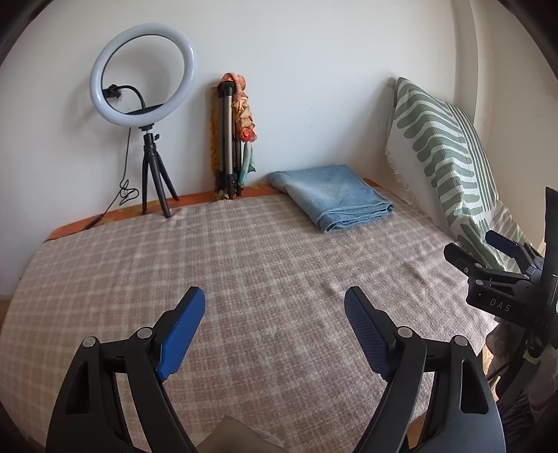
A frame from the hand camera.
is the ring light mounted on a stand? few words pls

Yes, on a tripod

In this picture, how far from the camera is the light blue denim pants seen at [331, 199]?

49.7 centimetres

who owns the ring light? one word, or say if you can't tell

Unknown

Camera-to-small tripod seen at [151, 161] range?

42.3 centimetres

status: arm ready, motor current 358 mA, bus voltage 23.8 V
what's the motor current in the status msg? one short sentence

The motor current is 358 mA.

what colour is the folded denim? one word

Blue

